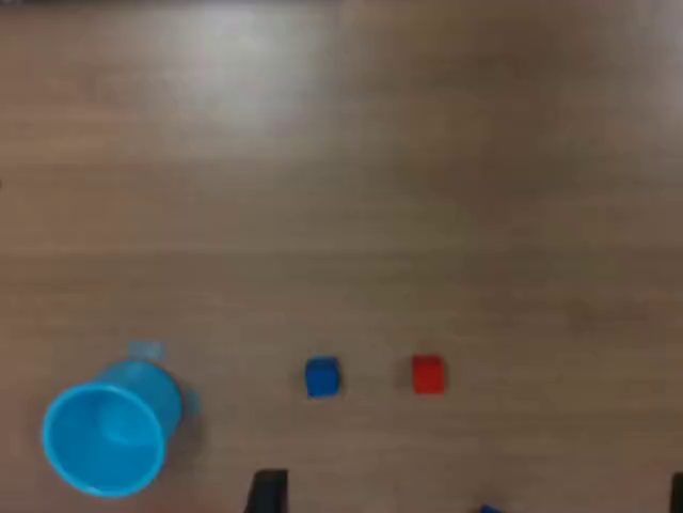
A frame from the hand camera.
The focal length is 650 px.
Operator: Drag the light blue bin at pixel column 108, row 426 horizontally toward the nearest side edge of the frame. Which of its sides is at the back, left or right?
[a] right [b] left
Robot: a
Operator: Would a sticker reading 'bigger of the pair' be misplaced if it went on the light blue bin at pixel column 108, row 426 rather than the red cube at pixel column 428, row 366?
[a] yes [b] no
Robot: b
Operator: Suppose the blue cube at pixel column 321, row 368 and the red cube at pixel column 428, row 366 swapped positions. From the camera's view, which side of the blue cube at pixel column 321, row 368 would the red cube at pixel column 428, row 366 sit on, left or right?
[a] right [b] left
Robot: b
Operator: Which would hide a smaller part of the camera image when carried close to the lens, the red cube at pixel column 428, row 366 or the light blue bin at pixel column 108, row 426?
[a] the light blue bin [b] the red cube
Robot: b
